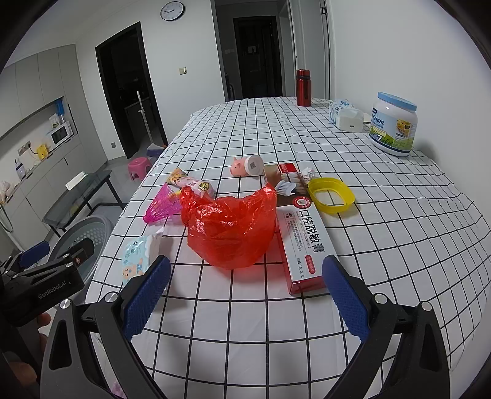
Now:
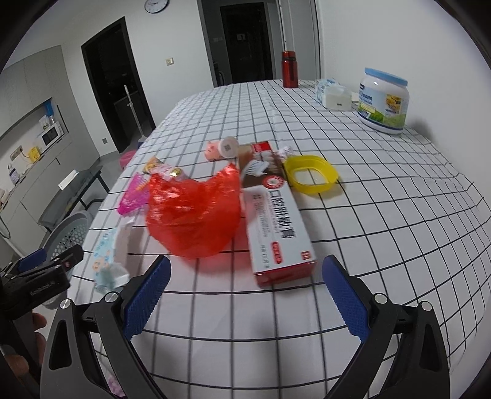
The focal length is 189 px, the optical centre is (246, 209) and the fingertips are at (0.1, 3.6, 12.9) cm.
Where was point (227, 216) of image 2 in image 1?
[267, 232]
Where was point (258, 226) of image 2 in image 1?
[292, 241]
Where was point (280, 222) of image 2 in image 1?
[311, 239]
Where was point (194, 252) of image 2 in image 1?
[234, 263]
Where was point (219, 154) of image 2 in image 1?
[245, 171]
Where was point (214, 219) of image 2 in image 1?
[257, 235]
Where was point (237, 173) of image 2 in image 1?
[274, 193]
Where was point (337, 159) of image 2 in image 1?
[352, 181]
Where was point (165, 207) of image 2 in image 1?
[210, 221]
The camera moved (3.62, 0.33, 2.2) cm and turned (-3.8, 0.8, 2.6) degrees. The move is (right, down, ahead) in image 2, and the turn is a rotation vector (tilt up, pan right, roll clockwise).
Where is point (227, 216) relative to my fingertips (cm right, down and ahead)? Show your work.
Same point in image 1: (267, 232)
Lens distortion: small
Corrected for the turn = (267, 232) rotated by (3.8, -0.8, -2.6) degrees = (265, 218)
Shift in x = 265 - 227 = 38 px
Pixels from centre = 265 - 246 = 19 px
Depth = (focal length * move right - pixels from centre * move ahead) / shift = (189 * 3.62 - 19 * 2.2) / 38 = (684.18 - 41.8) / 38 = 642.38 / 38 = 16.9 cm
Right of the camera = (x - centre x) * depth / focal length = (227 - 246) * 16.9 / 189 = -1.7 cm
Down from the camera = (y - centre y) * depth / focal length = (216 - 209) * 16.9 / 189 = 0.6 cm
From the fingertips = (right, down, depth) - fingertips = (-1.7, 0.6, 16.9) - (0.1, 3.6, 12.9) = (-1.8, -3.0, 4.0) cm
Would the fingertips close on that exact spot? no
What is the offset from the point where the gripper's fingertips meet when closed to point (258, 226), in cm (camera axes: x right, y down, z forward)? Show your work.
Same point in image 1: (292, 241)
Lens distortion: small
Corrected for the turn = (292, 241) rotated by (3.8, -0.8, -2.6) degrees = (290, 226)
Shift in x = 290 - 258 = 32 px
Pixels from centre = 290 - 246 = 44 px
Depth = (focal length * move right - pixels from centre * move ahead) / shift = (189 * 3.62 - 44 * 2.2) / 32 = (684.18 - 96.8) / 32 = 587.38 / 32 = 18.4 cm
Right of the camera = (x - centre x) * depth / focal length = (258 - 246) * 18.4 / 189 = 1.2 cm
Down from the camera = (y - centre y) * depth / focal length = (226 - 209) * 18.4 / 189 = 1.7 cm
From the fingertips = (right, down, depth) - fingertips = (1.2, 1.7, 18.4) - (0.1, 3.6, 12.9) = (1.1, -1.9, 5.5) cm
Would the fingertips close on that exact spot? no
